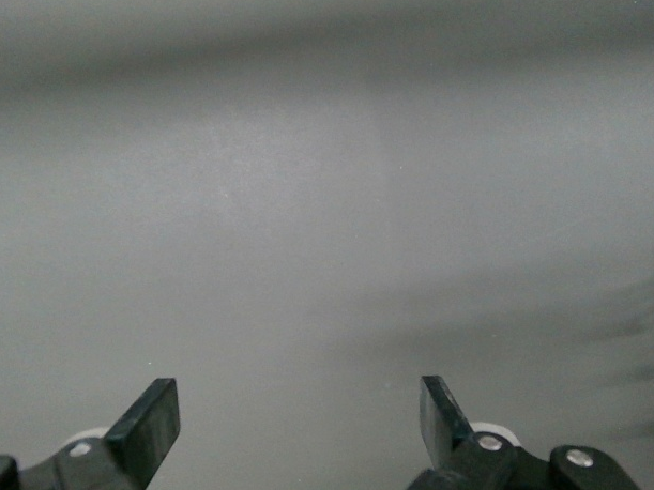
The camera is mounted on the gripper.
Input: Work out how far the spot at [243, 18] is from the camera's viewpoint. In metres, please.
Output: The camera is 0.530 metres from the spot at [243, 18].
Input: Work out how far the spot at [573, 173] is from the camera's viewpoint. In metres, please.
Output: The camera is 0.539 metres from the spot at [573, 173].
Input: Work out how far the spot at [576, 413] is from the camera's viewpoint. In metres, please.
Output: The camera is 0.563 metres from the spot at [576, 413].
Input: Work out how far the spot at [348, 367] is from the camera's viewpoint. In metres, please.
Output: The camera is 0.562 metres from the spot at [348, 367].
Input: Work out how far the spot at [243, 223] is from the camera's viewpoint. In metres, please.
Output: The camera is 0.549 metres from the spot at [243, 223].
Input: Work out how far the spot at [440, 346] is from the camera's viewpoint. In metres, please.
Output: The camera is 0.559 metres from the spot at [440, 346].
